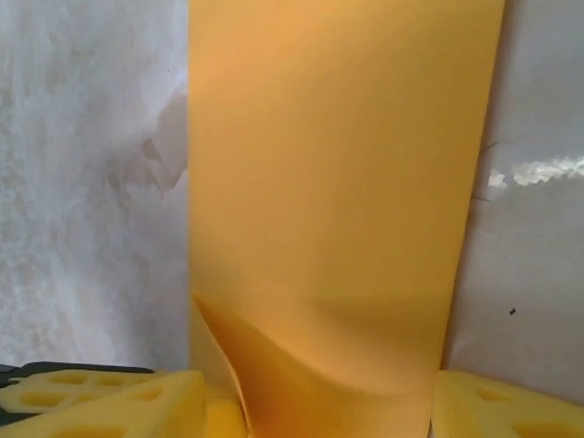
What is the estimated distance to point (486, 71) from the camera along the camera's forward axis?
76mm

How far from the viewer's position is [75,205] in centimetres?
23.0

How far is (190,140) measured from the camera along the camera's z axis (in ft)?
0.471

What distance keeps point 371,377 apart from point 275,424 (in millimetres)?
42

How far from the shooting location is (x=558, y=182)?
0.071 m

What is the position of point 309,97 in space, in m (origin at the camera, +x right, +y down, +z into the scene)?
(0.004, -0.027, 0.105)

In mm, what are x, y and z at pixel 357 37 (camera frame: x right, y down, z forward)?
(13, -37, 94)

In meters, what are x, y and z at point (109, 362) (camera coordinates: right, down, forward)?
(-0.088, 0.070, 0.231)

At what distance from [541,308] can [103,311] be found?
0.659 feet

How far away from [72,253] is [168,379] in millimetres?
183

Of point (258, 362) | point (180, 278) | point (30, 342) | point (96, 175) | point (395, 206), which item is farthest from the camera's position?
point (30, 342)

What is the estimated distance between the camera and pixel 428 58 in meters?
0.083

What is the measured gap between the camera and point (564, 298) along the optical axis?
73mm

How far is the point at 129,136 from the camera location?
6.97 inches

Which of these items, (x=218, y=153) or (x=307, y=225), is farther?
(x=218, y=153)

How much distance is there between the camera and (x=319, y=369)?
0.114 m

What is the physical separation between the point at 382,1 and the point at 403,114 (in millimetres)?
22

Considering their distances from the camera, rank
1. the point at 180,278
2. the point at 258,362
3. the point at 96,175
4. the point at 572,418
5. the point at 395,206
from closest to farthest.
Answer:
the point at 572,418
the point at 395,206
the point at 258,362
the point at 180,278
the point at 96,175

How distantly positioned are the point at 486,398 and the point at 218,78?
0.101m

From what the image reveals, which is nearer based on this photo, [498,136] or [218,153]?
[498,136]

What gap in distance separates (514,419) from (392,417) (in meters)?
0.039

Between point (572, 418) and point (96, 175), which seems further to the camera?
point (96, 175)

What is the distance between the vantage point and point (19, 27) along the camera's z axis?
0.819 feet
